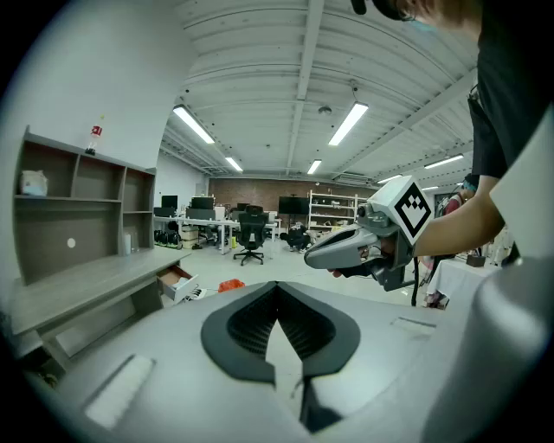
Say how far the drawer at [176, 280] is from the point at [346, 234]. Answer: My estimate is 3.1 ft.
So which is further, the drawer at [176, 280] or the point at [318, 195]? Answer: I'd go with the point at [318, 195].
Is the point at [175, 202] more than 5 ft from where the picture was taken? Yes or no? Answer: Yes.
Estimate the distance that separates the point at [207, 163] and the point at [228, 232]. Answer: Estimated: 9.8 ft.
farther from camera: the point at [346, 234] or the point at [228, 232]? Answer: The point at [228, 232] sits farther back.
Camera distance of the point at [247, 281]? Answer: The camera is 5.9 ft from the point at [247, 281].
